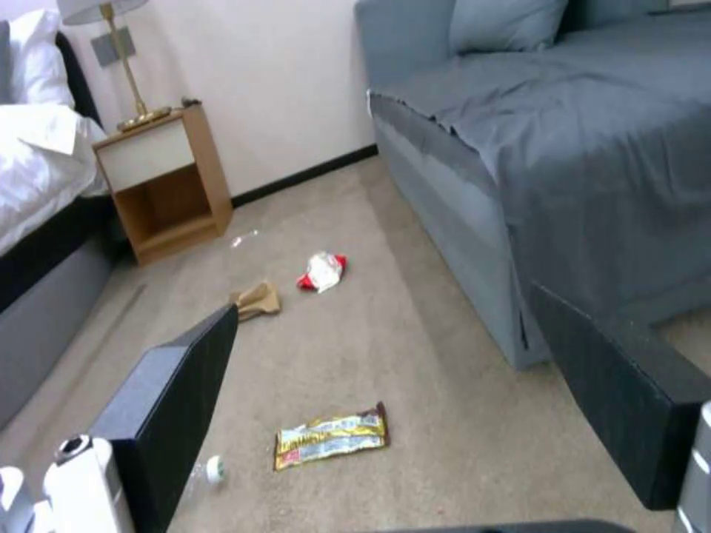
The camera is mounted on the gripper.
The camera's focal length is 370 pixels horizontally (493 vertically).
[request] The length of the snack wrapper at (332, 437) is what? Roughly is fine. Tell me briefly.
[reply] 203 mm.
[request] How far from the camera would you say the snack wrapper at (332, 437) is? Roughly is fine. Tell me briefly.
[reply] Roughly 628 mm from the viewpoint.
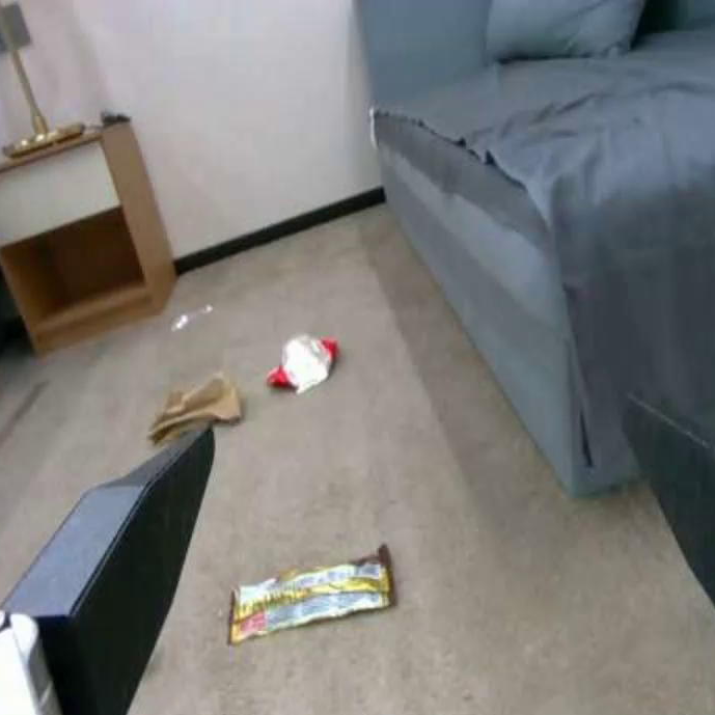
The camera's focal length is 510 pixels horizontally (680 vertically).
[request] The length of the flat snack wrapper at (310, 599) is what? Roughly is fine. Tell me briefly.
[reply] 205 mm.
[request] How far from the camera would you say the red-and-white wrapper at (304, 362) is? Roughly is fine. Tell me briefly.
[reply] Roughly 1041 mm from the viewpoint.
